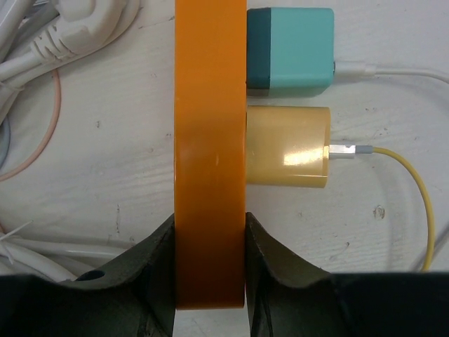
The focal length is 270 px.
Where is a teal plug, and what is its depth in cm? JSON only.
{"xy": [289, 51], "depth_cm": 13.3}
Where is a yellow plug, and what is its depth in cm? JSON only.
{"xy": [287, 147], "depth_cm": 14.1}
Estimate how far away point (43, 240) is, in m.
0.169
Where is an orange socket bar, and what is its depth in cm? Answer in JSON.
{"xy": [211, 140], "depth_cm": 11.7}
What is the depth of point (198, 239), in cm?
11.8
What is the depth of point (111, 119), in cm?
16.4
